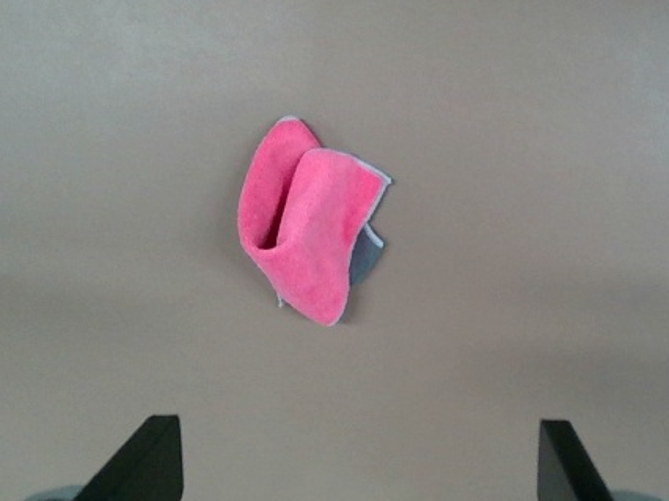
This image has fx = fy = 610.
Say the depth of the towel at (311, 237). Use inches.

~20.6 inches

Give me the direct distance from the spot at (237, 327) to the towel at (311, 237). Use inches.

~5.5 inches

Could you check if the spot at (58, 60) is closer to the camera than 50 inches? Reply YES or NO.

YES

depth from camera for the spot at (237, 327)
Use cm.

~60.7 centimeters

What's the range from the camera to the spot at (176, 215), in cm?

~59.3 centimeters

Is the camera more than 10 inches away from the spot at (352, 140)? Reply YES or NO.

YES

